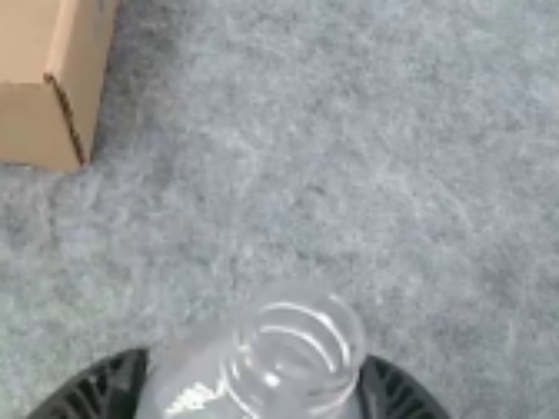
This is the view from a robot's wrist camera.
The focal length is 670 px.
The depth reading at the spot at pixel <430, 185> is 23 centimetres.
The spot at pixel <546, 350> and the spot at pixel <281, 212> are 9 centimetres apart.
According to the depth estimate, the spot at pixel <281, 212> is 22 centimetres from the camera.
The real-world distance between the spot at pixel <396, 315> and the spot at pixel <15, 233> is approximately 12 centimetres.
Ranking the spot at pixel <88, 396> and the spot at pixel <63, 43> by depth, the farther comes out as the spot at pixel <63, 43>.
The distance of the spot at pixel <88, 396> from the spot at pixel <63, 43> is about 10 centimetres.
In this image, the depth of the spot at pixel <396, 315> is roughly 21 centimetres.
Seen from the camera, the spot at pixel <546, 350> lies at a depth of 21 centimetres.
